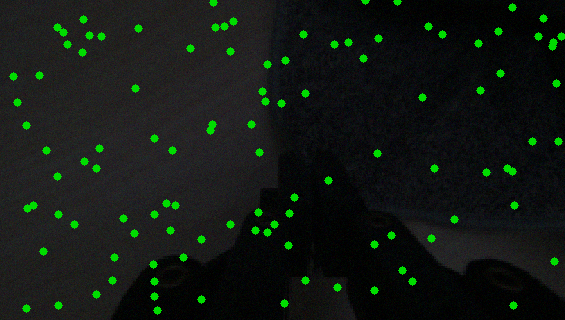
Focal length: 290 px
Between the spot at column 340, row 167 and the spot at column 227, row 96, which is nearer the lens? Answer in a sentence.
For the spot at column 227, row 96 versus the spot at column 340, row 167, closer to the camera is the spot at column 340, row 167.
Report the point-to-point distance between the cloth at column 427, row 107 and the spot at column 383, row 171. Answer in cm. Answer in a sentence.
The direct distance between the cloth at column 427, row 107 and the spot at column 383, row 171 works out to 3.5 cm.
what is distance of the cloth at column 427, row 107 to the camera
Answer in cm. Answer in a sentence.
The z-distance from the camera to the cloth at column 427, row 107 is 11.4 cm.
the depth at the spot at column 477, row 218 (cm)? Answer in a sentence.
The spot at column 477, row 218 appears at a camera distance of 10.0 cm.
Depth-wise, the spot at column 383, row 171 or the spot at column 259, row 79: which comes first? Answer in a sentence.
Of the spot at column 383, row 171 and the spot at column 259, row 79, the camera is closer to the spot at column 383, row 171.
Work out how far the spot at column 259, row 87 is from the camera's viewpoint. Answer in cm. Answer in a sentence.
The z-distance from the camera to the spot at column 259, row 87 is 13.5 cm.
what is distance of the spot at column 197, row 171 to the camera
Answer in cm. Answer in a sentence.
The camera is separated from the spot at column 197, row 171 by 12.1 cm.
